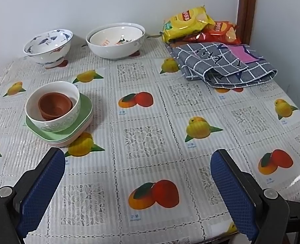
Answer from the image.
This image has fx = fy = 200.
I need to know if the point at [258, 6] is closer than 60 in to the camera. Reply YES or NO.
YES
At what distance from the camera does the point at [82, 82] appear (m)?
0.54 m
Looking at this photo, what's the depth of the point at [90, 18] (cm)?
65 cm
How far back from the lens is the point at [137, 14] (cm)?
68 cm
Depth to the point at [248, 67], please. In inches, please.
20 in
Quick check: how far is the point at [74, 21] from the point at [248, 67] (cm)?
61 cm
